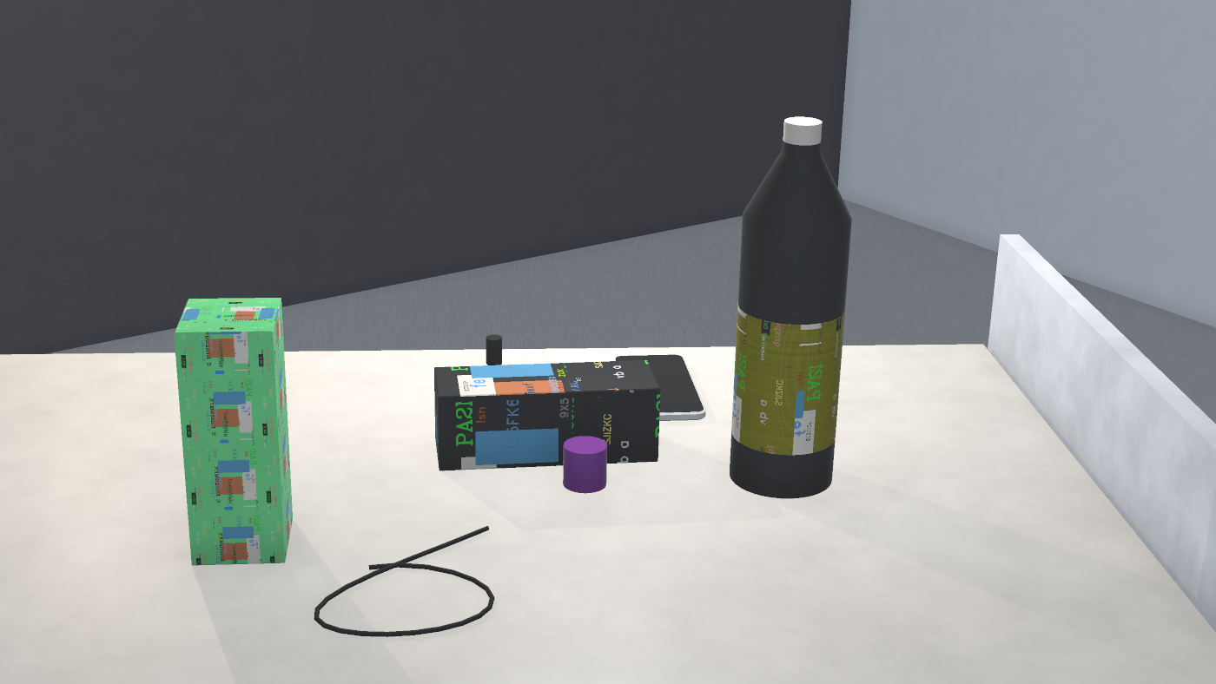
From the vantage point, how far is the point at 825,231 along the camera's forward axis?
1.326 m

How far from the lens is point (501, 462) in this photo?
1.446m

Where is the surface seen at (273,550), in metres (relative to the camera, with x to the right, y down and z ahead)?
(-0.254, 0.159, 1.278)

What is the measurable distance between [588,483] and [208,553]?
317 mm

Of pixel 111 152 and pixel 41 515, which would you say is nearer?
pixel 41 515

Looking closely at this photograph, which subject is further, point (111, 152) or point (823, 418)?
point (111, 152)

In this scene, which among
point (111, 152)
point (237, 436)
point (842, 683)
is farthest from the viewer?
point (111, 152)

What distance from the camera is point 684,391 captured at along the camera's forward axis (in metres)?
1.596

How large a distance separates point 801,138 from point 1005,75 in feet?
10.820

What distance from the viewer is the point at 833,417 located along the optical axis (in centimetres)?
140.3

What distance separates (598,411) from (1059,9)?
10.435 feet

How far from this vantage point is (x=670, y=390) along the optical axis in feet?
5.246

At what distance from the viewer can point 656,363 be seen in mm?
1663

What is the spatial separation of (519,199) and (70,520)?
309.4cm

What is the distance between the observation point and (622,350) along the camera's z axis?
1717 mm

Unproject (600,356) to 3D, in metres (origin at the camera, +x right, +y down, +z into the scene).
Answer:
(-0.007, 0.014, 1.700)

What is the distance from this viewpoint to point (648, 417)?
1.451 meters

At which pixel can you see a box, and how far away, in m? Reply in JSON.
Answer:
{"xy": [234, 430], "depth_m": 1.240}
